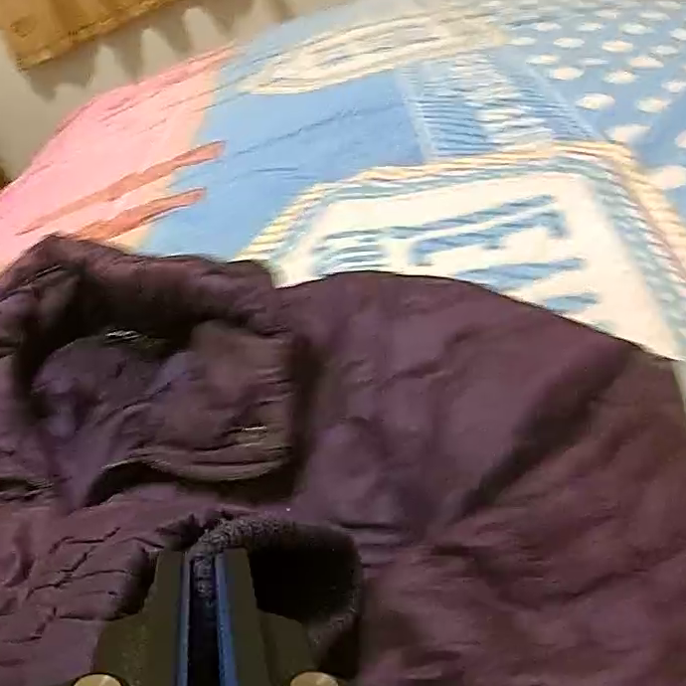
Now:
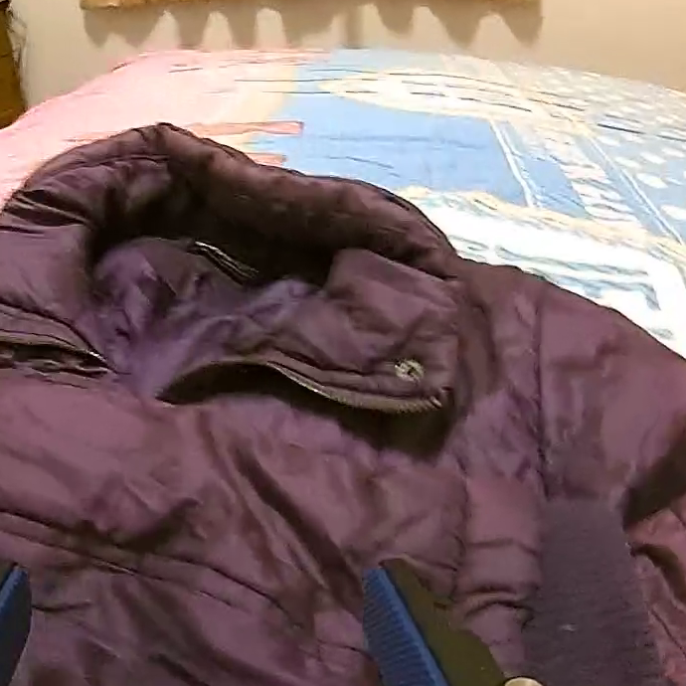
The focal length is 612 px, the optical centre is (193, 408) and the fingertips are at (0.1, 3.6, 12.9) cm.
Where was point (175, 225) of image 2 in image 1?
[91, 321]
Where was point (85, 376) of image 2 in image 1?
[25, 500]
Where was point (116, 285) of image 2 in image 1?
[47, 402]
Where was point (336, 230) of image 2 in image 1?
[186, 310]
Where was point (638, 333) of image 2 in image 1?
[499, 306]
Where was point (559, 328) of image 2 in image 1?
[405, 335]
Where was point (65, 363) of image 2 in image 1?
[14, 491]
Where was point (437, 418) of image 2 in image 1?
[286, 468]
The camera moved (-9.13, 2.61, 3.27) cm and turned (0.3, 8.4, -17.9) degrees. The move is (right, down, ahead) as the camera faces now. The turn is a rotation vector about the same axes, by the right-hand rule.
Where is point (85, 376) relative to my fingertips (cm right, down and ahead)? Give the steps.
Match in image 1: (25, 500)
Lens distortion: small
Without the rotation = (25, 500) rotated by (-0.3, -8.4, 17.9) degrees = (-97, 435)
Shift in x = -97 - 85 = -182 px
Pixels from centre = -97 - 193 = -290 px
Depth = (focal length · move right - pixels from centre · move ahead) / shift = (612 · (-9.13) - (-290) · 3.27) / (-182) = (-5587.56 - (-948.3)) / (-182) = -4639.26 / (-182) = 25.5 cm
Right of the camera = (x - centre x) · depth / focal length = (85 - 193) · 25.5 / 612 = -4.5 cm
Down from the camera = (y - centre y) · depth / focal length = (376 - 408) · 25.5 / 612 = -1.3 cm
From the fingertips = (right, down, depth) - fingertips = (-4.5, -1.3, 25.5) - (0.1, 3.6, 12.9) = (-4.6, -4.9, 12.6) cm
Would the fingertips close on that exact spot? no
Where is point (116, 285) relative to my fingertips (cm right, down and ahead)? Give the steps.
Match in image 1: (47, 402)
Lens distortion: small
Without the rotation = (47, 402) rotated by (-0.3, -8.4, 17.9) degrees = (-41, 344)
Shift in x = -41 - 116 = -157 px
Pixels from centre = -41 - 193 = -234 px
Depth = (focal length · move right - pixels from centre · move ahead) / shift = (612 · (-9.13) - (-234) · 3.27) / (-157) = (-5587.56 - (-765.18)) / (-157) = -4822.38 / (-157) = 30.7 cm
Right of the camera = (x - centre x) · depth / focal length = (116 - 193) · 30.7 / 612 = -3.9 cm
Down from the camera = (y - centre y) · depth / focal length = (285 - 408) · 30.7 / 612 = -6.2 cm
From the fingertips = (right, down, depth) - fingertips = (-3.9, -6.2, 30.7) - (0.1, 3.6, 12.9) = (-4.0, -9.8, 17.8) cm
Would the fingertips close on that exact spot? no
